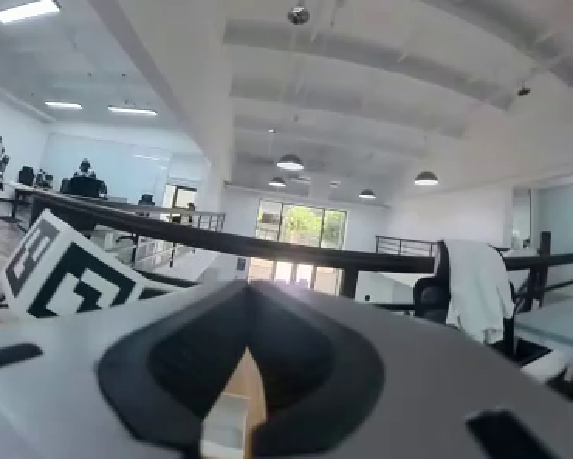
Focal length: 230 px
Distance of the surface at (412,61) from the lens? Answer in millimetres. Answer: ~2891 millimetres.
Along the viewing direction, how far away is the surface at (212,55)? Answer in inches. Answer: ~103.0 inches.
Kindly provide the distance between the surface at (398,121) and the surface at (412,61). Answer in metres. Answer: ~1.655 metres.
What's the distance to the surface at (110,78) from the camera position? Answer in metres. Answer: ~3.612 metres.
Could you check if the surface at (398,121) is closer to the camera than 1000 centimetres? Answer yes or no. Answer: Yes.
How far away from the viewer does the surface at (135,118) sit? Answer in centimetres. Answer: ~459.8 centimetres.
